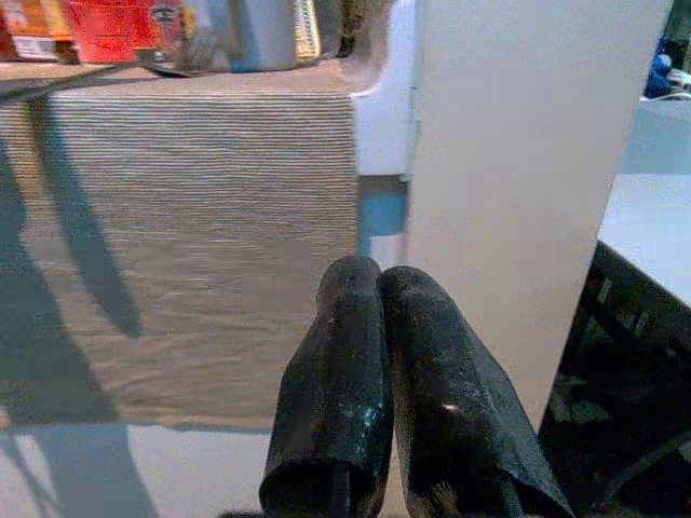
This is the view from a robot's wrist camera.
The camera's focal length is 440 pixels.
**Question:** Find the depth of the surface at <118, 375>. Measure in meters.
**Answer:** Roughly 0.262 meters.

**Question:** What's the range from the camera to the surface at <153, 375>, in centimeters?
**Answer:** Roughly 26.1 centimeters.

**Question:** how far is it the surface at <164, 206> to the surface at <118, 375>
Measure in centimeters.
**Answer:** Roughly 12.4 centimeters.

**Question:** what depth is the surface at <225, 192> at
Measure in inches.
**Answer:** Roughly 7.8 inches.

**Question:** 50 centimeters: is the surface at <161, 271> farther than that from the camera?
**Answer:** No.

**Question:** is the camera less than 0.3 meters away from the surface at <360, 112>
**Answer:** Yes.

